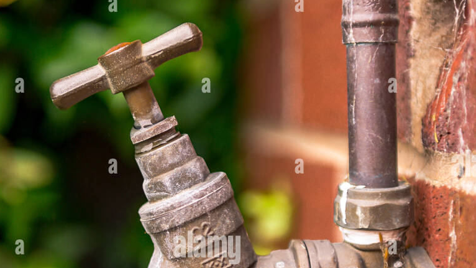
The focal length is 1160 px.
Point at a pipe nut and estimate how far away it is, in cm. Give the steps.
Location: (373, 207)
Edge pixels: (334, 207), (413, 207)
Size in pixels = 413 - 334 = 79 px
True size ≈ 3.0 cm
Distance = focal length × true size / size in pixels = 1160 × 3.0 / 79 = 44.1 cm
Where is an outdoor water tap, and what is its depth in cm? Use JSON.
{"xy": [212, 209], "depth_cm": 43.6}
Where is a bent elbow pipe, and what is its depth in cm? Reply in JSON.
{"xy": [383, 37], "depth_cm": 42.4}
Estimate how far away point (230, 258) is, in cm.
44.0
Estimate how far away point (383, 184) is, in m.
0.437
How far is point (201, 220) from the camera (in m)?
0.435
